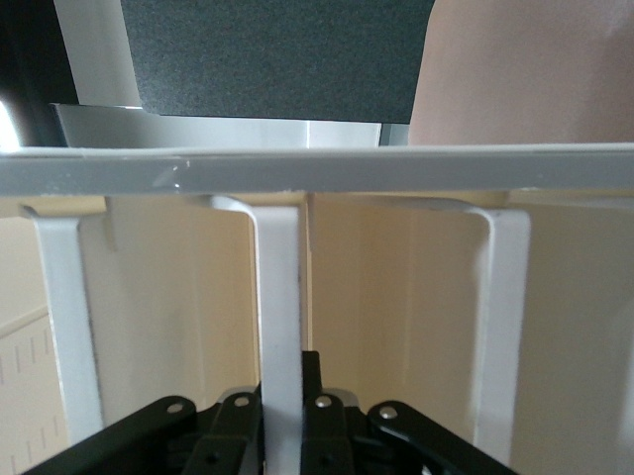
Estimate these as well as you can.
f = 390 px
From the camera, how far is the cabinet at x=298, y=298?

108 mm

Please tell me the depth of the spot at pixel x=481, y=242 as seen from the camera.

121 mm

Is the separation between the spot at pixel x=264, y=271 and the camera under 50 mm?

no

Check whether the distance from the camera to the spot at pixel x=189, y=435 exceeds 200 mm.

no

